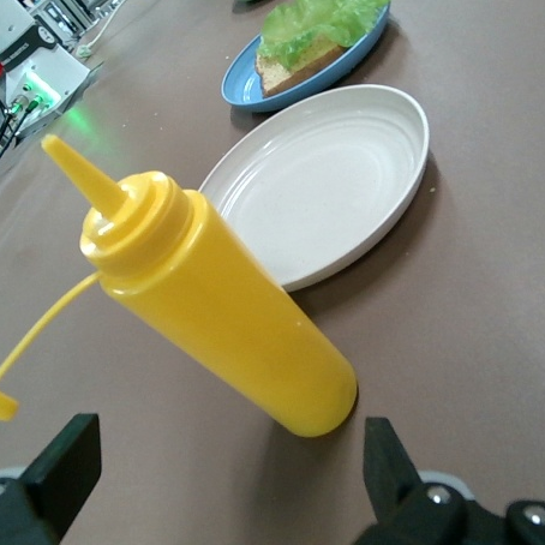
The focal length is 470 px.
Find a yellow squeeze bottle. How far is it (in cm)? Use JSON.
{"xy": [169, 259], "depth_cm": 14.3}
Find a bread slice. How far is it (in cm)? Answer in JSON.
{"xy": [324, 52], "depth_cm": 44.6}
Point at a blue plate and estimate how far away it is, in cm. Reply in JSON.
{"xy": [241, 85], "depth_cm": 52.3}
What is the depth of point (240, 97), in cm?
50.2
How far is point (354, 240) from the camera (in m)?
0.289
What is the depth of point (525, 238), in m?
0.237
